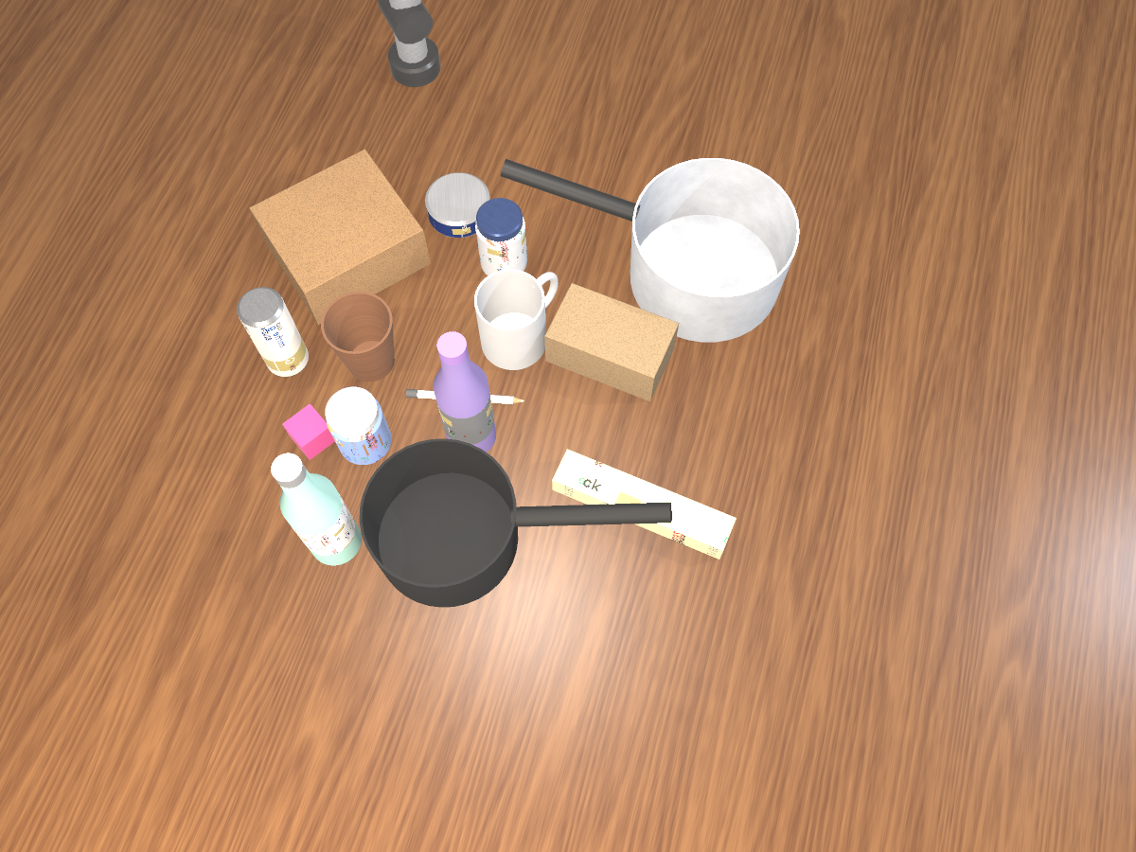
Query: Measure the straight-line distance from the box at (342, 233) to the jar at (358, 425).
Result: Roughly 0.27 m
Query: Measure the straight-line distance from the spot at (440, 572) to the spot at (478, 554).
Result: Roughly 0.05 m
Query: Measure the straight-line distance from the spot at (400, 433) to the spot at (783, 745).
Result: Roughly 0.57 m
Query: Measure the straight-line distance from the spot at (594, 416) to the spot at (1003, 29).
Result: Roughly 0.86 m
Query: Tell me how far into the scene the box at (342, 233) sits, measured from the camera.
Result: Roughly 1.30 m
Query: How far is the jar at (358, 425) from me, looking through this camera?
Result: Roughly 1.18 m
